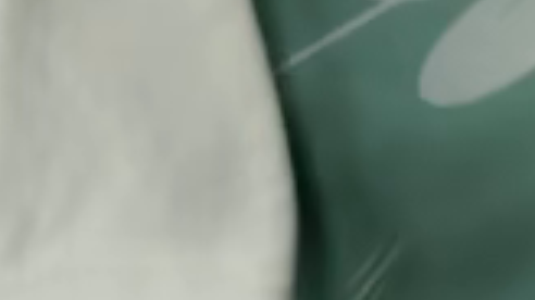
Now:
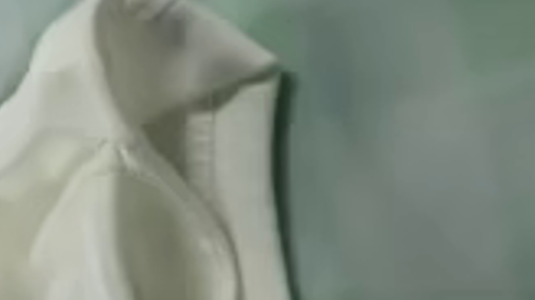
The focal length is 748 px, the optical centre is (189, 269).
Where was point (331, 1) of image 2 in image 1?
out of view
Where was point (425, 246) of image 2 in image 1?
out of view
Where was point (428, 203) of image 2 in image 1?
out of view
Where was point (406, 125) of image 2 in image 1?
out of view
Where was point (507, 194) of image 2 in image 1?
out of view
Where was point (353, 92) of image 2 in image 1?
out of view
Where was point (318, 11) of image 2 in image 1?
out of view
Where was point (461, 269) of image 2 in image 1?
out of view
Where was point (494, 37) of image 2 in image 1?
out of view
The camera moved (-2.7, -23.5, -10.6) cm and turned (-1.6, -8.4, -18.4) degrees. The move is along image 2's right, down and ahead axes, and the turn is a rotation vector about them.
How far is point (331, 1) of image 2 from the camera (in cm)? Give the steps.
Same point in image 1: out of view, so can't triangulate
Estimated depth ≈ 14.8 cm
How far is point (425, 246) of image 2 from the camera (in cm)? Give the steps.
Same point in image 1: out of view, so can't triangulate
Estimated depth ≈ 14.9 cm
